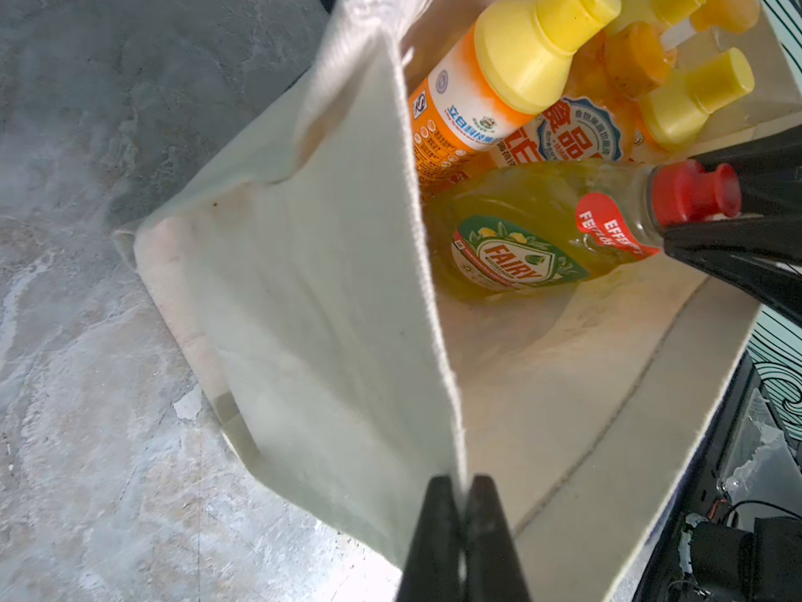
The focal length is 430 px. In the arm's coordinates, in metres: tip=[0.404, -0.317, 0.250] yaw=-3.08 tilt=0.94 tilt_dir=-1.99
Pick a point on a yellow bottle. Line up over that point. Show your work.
Yellow bottle: at (500, 76)
Spot straight below the gripper: (403, 475)
Gap right in the picture ~ 0.056 m
Gap up in the picture ~ 0.159 m
Picture right, in the arm's axes = (cos(yaw), sin(yaw)) = (cos(-3.08), sin(-3.08)) = (-0.998, -0.062)
Picture up, in the arm's axes = (-sin(yaw), cos(yaw)) = (0.062, -0.998)
Move = gap right * picture right + gap up * picture up = 0.056 * (-0.998, -0.062) + 0.159 * (0.062, -0.998) = (-0.046, -0.162) m
Target = tip + move = (0.404, -0.317) + (-0.046, -0.162) = (0.358, -0.479) m
Length of the move = sqrt((-0.046)**2 + (-0.162)**2) = 0.168 m
Lined up before moving (within 0.02 m)? 0.168 >= 0.02, so no
